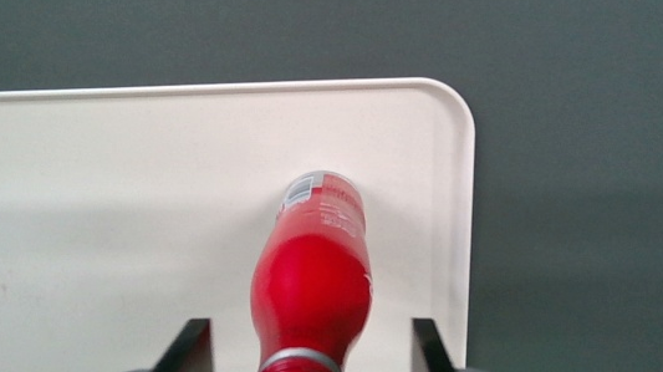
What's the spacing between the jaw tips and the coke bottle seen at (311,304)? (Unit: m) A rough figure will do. The distance from the fingertips to the coke bottle seen at (311,304) is 0.01 meters.
